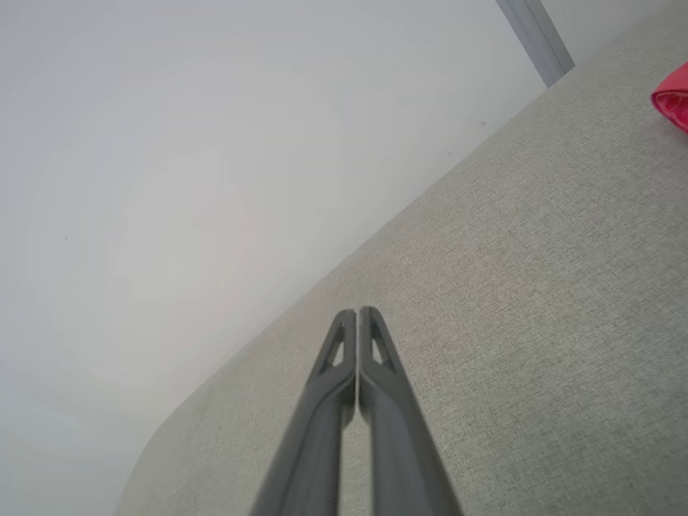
In camera coordinates, the spot at pixel 247,293 has a depth of 61 cm.
Between the spot at pixel 27,36 and the spot at pixel 563,218, the distance is 64 cm.
From where the picture was taken, the spot at pixel 105,161 is about 51 cm away.
In this image, the depth of the spot at pixel 251,443 is roughly 35 cm.
The spot at pixel 540,493 is at a depth of 16 cm.
As the crow flies, the spot at pixel 420,343 to the spot at pixel 105,161 is 51 cm.
